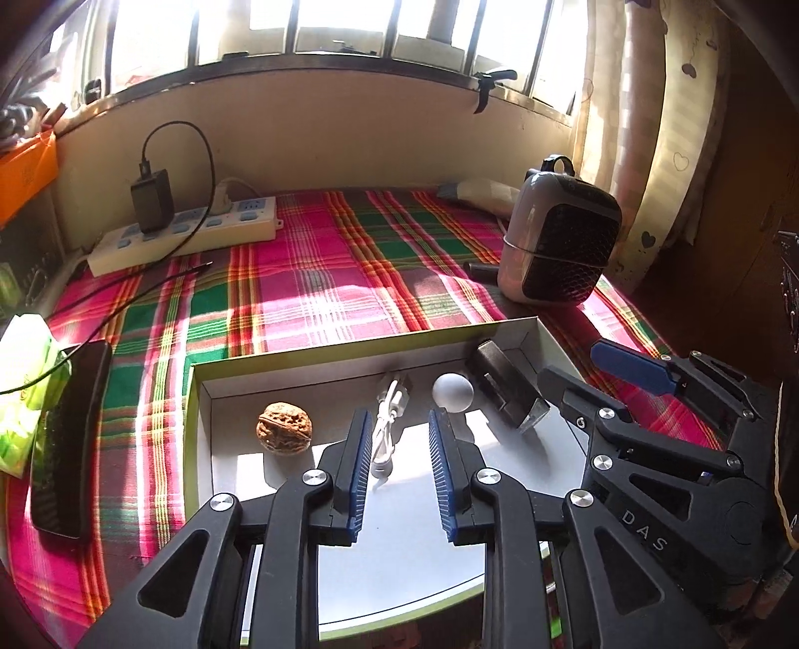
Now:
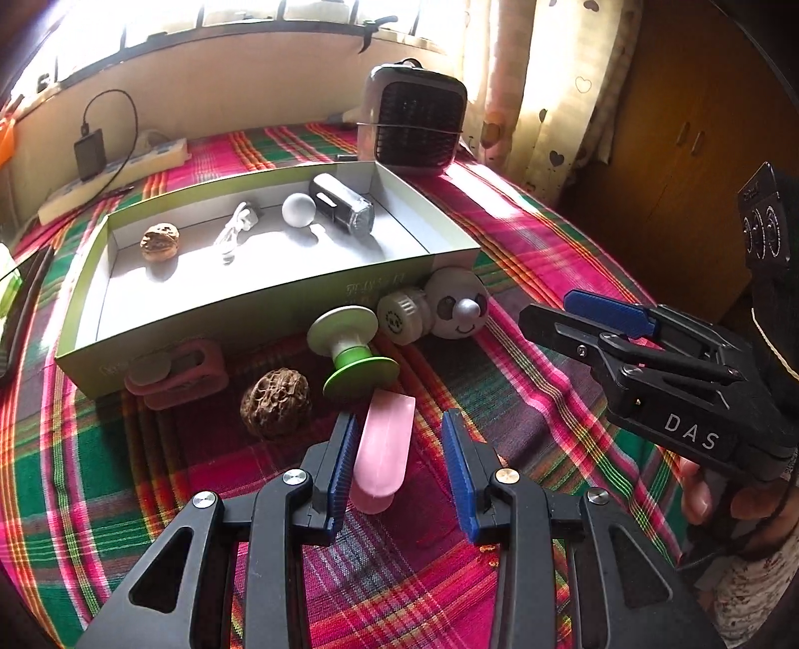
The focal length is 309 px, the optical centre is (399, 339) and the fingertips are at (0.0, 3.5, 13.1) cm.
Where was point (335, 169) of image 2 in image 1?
[495, 330]
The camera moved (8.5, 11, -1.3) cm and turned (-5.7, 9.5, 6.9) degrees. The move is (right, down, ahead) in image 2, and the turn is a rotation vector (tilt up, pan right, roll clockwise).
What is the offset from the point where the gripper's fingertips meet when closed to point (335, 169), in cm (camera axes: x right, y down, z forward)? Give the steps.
Match in image 1: (495, 330)
Lens distortion: too large to triangulate
Depth by eye ~ 23.1 cm
Right of the camera ~ -5.5 cm
Down from the camera ~ -14.5 cm
Offset = (right, down, depth) - fingertips = (-5.5, -14.5, 23.1) - (0.0, 3.5, 13.1) = (-5.5, -18.0, 10.0) cm
Between the fingers? no
